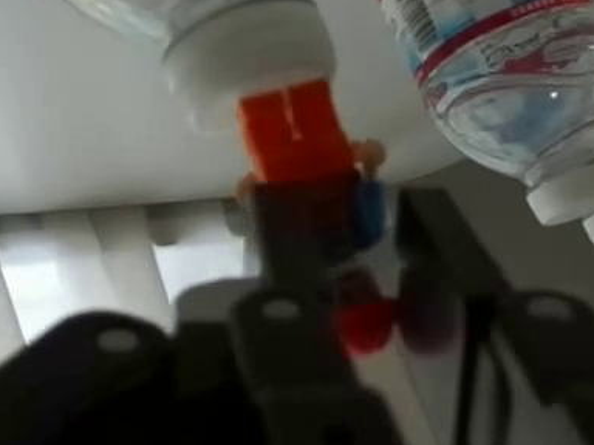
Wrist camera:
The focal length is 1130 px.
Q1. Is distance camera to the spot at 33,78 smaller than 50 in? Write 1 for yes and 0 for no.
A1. 1

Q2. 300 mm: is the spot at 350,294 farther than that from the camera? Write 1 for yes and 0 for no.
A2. 0

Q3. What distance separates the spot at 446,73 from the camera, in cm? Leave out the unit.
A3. 37.8

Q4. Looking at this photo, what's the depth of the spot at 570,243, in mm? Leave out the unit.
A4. 1206

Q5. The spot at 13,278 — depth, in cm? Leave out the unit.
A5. 76.3

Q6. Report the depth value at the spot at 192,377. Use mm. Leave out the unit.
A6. 123

